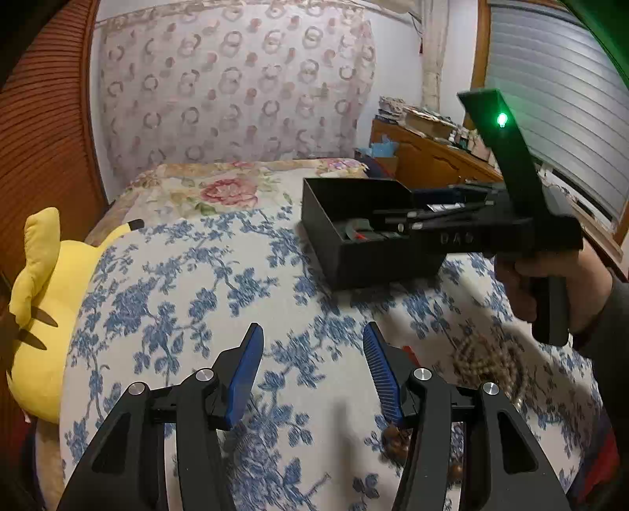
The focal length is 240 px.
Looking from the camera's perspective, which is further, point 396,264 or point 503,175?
point 396,264

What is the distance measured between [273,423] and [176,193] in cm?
107.0

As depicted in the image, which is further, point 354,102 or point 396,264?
point 354,102

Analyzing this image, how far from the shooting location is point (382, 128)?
1858 mm

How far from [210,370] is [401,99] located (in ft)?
8.484

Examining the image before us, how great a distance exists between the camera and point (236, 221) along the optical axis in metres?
0.288

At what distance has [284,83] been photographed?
1507 millimetres

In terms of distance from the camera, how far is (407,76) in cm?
166.5

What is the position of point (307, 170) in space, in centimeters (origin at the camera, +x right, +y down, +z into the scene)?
(-3.5, -52.1, 121.7)

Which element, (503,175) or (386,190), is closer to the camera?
(503,175)

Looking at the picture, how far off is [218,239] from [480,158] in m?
1.768

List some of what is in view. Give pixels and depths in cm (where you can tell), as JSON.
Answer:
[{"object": "cluttered wooden cabinet", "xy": [429, 157], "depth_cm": 147.0}, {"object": "shuttered window", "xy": [558, 110]}, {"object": "ring-patterned curtain", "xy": [236, 79]}]

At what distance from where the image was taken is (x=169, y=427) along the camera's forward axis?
111mm

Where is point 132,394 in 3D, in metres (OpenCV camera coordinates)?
(-0.062, 0.043, 0.057)

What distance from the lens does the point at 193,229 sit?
0.270 metres

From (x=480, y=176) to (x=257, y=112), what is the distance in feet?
5.502

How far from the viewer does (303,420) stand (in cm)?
13.1

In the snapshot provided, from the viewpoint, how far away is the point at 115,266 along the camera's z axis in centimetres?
20.8
